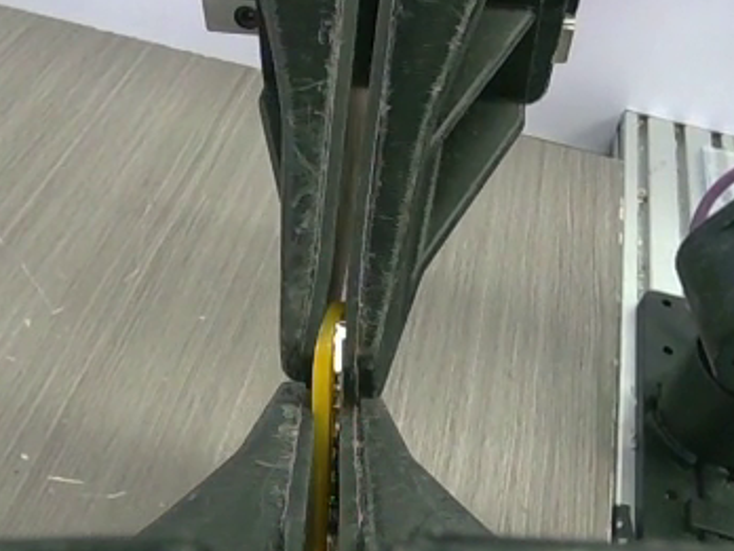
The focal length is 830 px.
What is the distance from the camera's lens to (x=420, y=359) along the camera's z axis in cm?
47.7

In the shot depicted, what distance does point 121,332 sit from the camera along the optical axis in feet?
1.51

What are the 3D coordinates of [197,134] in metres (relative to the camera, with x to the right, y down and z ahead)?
(-0.122, -0.101, 0.592)

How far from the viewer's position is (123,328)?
0.46 meters

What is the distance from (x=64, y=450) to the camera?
0.40 m

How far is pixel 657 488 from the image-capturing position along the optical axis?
0.43 metres

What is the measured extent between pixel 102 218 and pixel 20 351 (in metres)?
0.11

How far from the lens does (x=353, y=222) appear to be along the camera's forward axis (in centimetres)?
13.0

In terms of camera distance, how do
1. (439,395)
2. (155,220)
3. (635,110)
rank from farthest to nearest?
(635,110) → (155,220) → (439,395)

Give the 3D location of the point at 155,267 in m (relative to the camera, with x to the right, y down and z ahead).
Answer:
(-0.129, -0.005, 0.497)

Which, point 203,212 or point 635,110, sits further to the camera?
point 635,110

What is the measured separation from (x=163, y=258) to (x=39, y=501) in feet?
0.56

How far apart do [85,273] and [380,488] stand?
42.9 centimetres

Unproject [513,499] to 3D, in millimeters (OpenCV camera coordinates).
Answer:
(75, 115, 423)

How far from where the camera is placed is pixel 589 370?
1.612 ft

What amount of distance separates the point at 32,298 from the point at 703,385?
0.37m

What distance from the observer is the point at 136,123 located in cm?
59.1

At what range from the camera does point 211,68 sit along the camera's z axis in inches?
25.64

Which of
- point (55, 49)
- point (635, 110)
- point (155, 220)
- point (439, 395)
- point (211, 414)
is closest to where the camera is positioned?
point (211, 414)

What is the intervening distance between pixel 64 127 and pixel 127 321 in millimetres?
187

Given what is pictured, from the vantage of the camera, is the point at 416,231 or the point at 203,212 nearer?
the point at 416,231

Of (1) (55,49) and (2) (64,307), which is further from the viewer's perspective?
(1) (55,49)

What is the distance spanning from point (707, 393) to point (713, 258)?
75 millimetres
